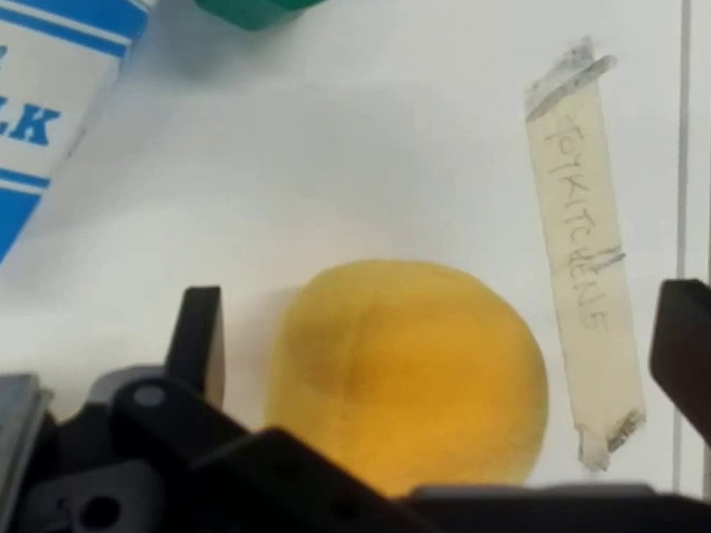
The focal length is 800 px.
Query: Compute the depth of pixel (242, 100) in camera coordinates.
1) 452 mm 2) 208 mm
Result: 2) 208 mm
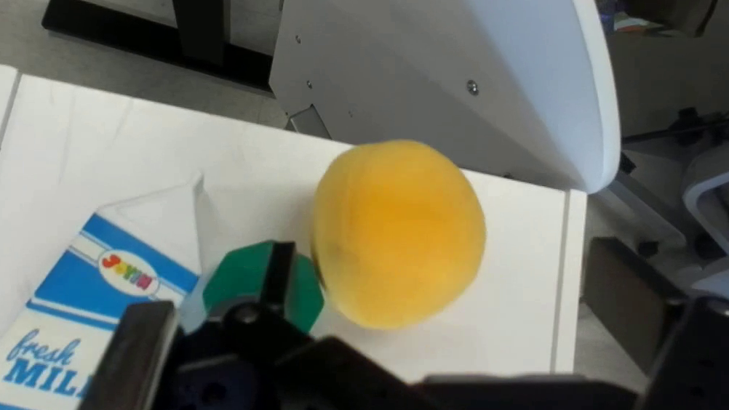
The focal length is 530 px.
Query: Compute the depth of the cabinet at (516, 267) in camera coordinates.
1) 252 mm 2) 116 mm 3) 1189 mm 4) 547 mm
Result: 1) 252 mm
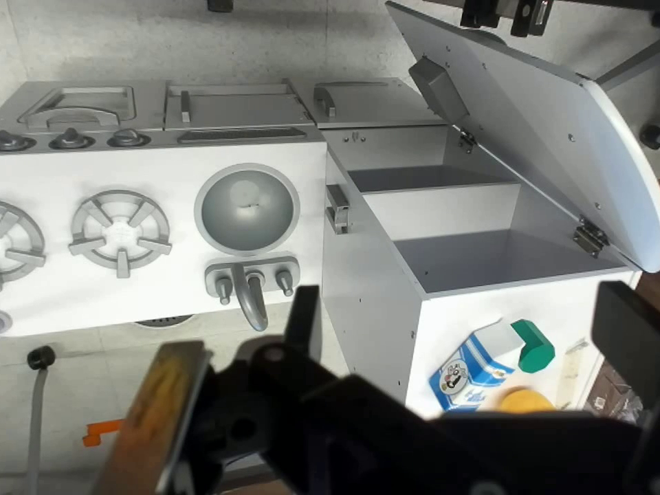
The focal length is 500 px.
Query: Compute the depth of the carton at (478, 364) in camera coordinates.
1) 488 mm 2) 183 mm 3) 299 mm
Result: 1) 488 mm
